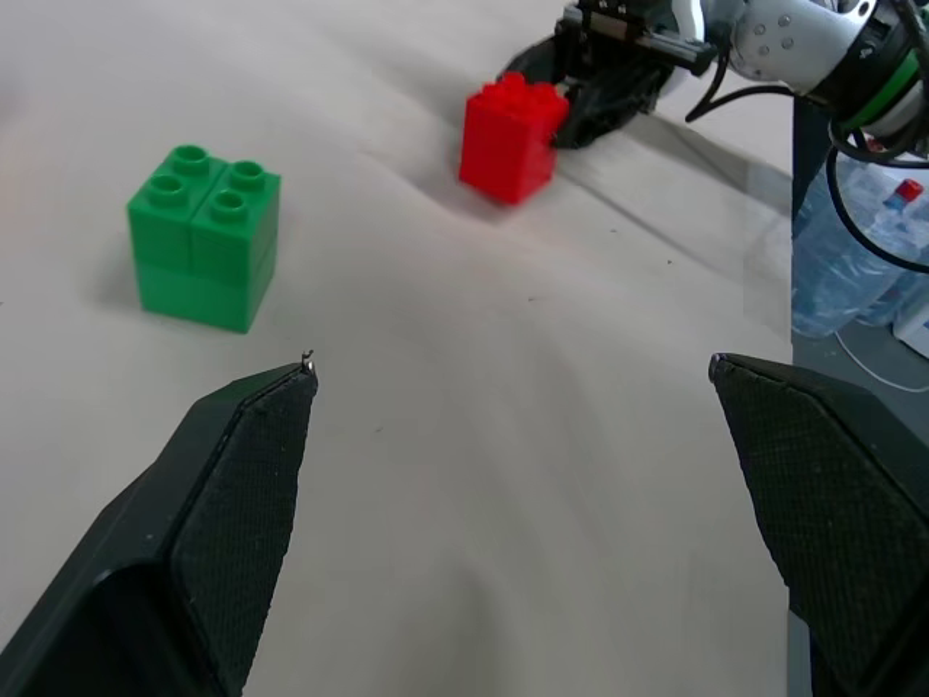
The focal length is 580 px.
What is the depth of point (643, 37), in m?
0.264
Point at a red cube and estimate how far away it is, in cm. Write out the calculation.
Pixel: (514, 116)
Opposite edges: (495, 198), (525, 78)
Span in the image = √((525 - 495)² + (198 - 78)²) = 124 px
Actual span ≈ 5.4 cm
Depth = focal length × actual span / span in the image = 580 × 5.4 / 124 = 25.3 cm
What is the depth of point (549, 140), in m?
0.259
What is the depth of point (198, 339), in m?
0.174
